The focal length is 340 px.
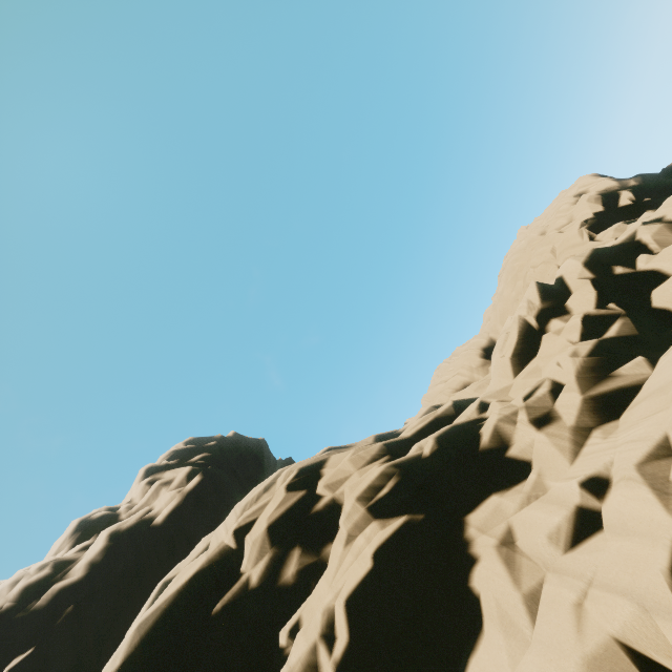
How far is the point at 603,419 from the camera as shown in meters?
9.41

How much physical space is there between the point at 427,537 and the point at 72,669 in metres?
25.6

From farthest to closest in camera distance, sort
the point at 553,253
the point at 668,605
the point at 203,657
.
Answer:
the point at 553,253 → the point at 203,657 → the point at 668,605

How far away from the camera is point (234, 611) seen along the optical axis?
1052 centimetres

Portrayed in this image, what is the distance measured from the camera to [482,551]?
8148 mm

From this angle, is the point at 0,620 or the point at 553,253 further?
the point at 0,620

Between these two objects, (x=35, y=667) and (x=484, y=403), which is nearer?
(x=484, y=403)

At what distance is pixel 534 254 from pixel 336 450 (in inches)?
671

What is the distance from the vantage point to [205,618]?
35.2 ft

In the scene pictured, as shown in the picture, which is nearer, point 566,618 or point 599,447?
point 566,618

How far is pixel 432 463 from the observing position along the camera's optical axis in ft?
35.6

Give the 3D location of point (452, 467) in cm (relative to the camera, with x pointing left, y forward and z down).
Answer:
(-365, 1058, 415)

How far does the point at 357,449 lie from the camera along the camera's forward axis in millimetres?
13602

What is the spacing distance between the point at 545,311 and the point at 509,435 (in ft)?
20.5

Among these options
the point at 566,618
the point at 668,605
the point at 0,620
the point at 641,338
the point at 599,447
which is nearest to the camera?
the point at 668,605

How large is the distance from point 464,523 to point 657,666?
4162mm

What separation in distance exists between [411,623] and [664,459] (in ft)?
22.1

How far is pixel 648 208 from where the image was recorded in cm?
1828

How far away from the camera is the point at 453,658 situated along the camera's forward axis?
291 inches

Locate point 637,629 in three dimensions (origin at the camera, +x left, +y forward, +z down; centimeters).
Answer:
(-491, 546, 477)

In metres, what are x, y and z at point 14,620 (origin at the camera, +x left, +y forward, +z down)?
(21.58, 22.53, 19.05)

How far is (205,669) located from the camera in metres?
9.66

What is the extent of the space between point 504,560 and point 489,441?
3485mm
